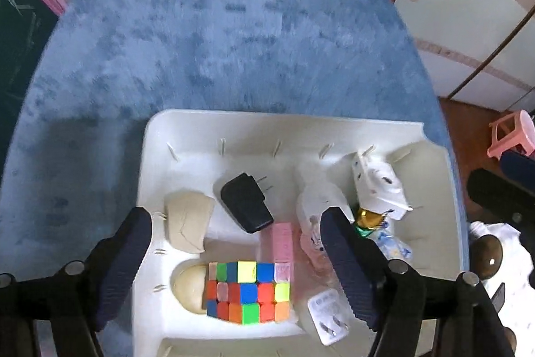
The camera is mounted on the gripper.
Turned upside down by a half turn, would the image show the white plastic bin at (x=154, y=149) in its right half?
yes
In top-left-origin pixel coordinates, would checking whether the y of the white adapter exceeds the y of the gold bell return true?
yes
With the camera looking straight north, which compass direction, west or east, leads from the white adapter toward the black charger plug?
west
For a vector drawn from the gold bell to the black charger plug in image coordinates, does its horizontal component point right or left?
left
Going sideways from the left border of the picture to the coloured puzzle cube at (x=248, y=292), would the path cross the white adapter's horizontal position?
no
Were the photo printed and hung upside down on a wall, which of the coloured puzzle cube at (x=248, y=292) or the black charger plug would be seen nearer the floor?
the black charger plug
